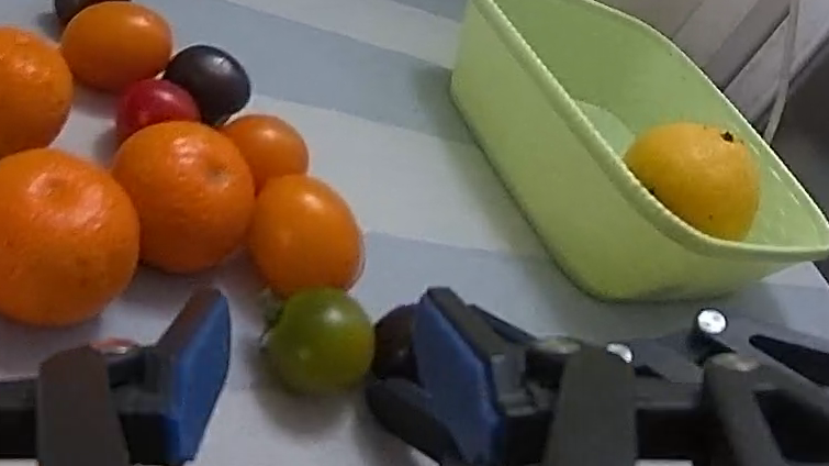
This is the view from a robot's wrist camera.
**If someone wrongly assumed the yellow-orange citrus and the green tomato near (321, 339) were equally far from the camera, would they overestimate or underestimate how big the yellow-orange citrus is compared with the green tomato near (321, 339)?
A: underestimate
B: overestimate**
A

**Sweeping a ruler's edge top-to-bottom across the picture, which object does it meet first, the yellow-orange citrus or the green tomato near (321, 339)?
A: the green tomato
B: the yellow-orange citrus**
B

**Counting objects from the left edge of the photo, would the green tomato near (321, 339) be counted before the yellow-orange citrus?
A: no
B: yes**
B

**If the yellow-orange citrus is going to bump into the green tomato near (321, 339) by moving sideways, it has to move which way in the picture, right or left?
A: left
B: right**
A

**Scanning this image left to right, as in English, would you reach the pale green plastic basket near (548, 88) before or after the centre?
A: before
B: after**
B

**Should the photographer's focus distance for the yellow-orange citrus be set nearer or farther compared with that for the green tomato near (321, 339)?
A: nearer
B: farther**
B

